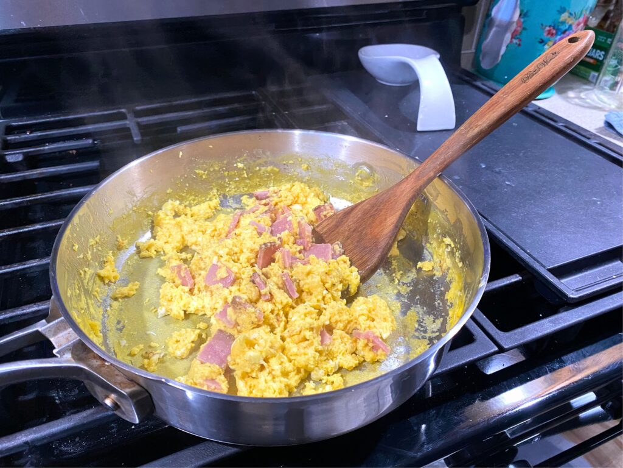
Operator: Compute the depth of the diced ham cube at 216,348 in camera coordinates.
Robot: 380 mm.
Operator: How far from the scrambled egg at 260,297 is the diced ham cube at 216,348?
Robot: 52 mm.
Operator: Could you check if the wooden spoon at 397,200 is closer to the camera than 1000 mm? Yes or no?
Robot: Yes.
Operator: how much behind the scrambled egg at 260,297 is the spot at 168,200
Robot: 97 mm.
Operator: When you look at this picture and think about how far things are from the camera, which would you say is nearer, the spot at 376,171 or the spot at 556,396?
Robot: The spot at 556,396.
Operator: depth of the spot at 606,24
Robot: 663 mm.
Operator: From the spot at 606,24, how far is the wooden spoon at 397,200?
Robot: 399 mm.
